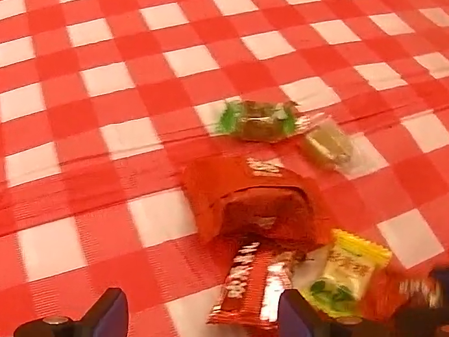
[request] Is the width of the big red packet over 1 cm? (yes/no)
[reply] yes
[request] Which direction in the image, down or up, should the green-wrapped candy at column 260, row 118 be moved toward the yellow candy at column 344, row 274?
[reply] down
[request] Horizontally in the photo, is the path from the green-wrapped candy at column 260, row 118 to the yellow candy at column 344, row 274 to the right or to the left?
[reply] right
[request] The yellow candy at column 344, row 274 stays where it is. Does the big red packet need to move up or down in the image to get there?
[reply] down
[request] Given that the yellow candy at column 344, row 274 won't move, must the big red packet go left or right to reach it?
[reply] right
